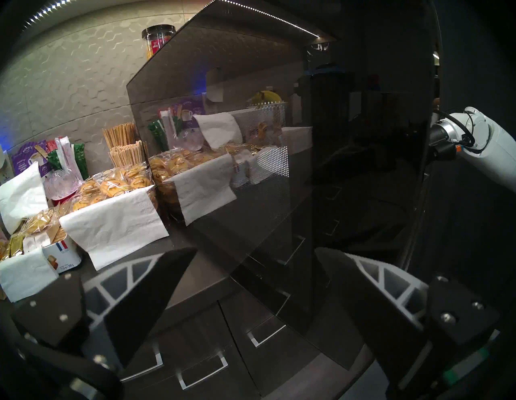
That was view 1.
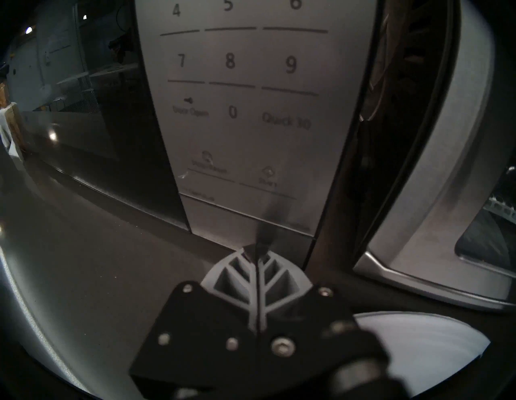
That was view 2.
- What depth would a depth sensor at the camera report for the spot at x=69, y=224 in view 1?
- around 293 millimetres
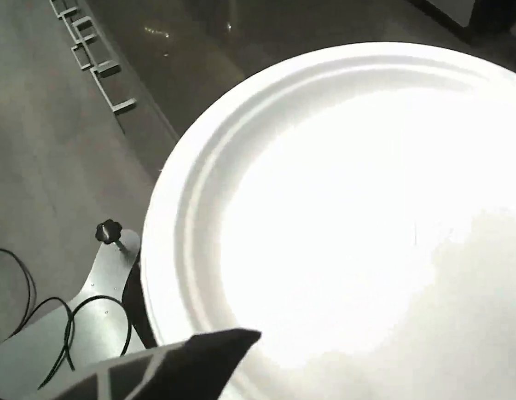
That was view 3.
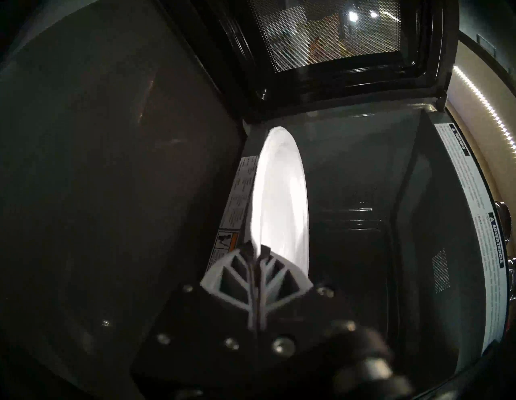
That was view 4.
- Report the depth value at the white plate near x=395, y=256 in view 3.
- around 212 millimetres
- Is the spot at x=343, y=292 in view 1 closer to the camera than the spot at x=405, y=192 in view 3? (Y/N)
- Y
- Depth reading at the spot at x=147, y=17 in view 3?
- around 349 millimetres
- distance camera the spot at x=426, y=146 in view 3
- around 248 millimetres
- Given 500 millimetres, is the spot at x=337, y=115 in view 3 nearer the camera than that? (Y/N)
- Y
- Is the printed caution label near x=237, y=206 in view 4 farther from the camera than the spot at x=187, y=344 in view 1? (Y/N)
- N
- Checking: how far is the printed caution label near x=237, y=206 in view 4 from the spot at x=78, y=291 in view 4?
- around 172 millimetres
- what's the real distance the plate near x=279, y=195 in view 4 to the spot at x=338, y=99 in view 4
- around 168 millimetres
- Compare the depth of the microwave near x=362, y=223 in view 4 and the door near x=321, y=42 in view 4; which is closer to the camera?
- the door
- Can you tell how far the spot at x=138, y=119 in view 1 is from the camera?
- around 333 millimetres
